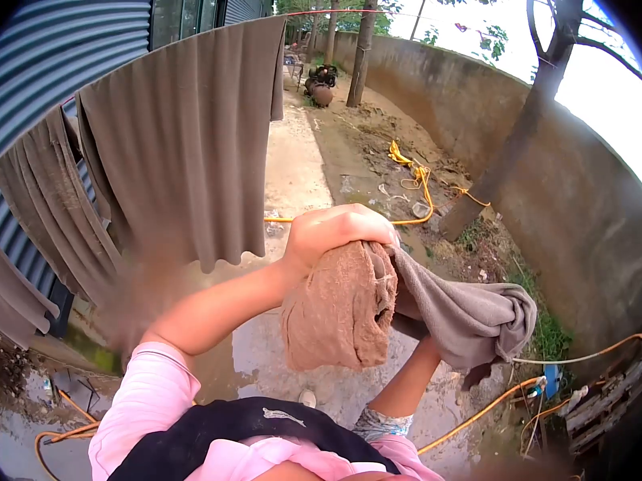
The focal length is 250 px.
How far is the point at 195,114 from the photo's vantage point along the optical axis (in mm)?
376

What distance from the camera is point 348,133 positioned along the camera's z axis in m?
3.555

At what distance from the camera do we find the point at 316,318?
0.168m

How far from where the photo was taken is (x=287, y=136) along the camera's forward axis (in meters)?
3.099

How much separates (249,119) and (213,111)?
7.9 centimetres

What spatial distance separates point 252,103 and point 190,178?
0.680 feet

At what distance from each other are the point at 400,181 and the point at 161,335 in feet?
9.813

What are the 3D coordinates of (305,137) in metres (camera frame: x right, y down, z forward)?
(-0.194, -1.386, 3.121)

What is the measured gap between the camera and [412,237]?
239.4cm

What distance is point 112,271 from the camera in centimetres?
48.5

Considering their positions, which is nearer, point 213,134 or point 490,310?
point 490,310

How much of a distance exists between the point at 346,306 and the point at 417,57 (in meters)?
5.610

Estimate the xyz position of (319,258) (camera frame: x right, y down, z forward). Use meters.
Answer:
(-0.001, 0.014, 0.189)

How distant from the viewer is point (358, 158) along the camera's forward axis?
121.32 inches

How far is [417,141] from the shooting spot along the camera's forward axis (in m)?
3.986

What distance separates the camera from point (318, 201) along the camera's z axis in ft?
7.719

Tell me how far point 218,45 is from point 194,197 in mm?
343

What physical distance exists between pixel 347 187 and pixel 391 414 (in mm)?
2552

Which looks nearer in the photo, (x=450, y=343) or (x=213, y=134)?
(x=450, y=343)

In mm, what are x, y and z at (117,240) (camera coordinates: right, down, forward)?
(-516, -8, 471)
